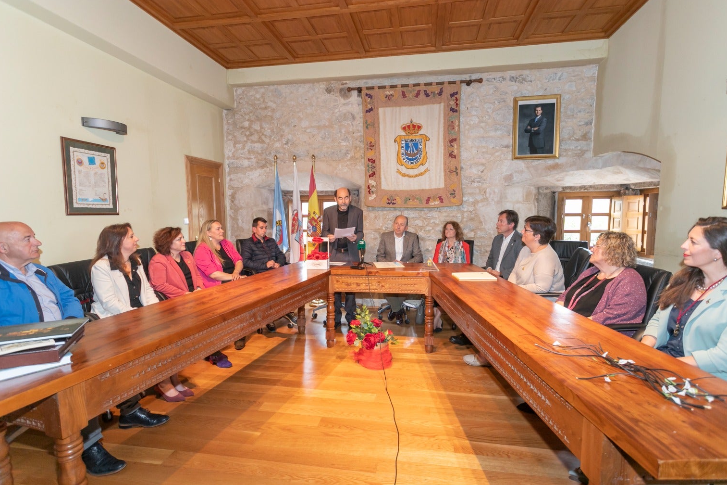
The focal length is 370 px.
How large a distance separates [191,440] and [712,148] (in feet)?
13.7

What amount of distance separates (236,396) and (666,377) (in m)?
2.52

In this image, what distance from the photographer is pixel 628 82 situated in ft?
13.4

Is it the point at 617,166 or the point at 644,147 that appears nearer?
the point at 644,147

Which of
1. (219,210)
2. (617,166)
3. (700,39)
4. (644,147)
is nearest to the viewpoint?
(700,39)

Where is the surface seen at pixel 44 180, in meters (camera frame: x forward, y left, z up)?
(3.15, 2.72, 0.52)

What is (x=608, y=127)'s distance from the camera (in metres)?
4.47

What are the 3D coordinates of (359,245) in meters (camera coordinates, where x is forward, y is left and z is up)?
(3.79, 0.05, -0.03)

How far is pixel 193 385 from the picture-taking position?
113 inches

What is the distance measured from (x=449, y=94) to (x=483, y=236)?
203 cm

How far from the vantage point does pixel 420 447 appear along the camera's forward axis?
2.08 metres

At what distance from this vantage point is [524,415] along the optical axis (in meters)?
2.41

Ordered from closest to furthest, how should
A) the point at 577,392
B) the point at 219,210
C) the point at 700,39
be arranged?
the point at 577,392, the point at 700,39, the point at 219,210

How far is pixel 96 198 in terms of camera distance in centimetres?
363

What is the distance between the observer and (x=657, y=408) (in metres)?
1.06

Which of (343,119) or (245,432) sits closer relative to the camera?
(245,432)

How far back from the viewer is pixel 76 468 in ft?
4.26

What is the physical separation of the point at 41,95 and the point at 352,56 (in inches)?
137

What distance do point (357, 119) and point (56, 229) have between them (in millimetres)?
3772

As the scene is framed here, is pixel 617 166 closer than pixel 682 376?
No

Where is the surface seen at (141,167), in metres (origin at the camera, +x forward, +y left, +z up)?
(4.17, 2.50, 0.84)

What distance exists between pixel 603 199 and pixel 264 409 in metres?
5.72

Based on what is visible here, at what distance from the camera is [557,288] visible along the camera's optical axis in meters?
3.10
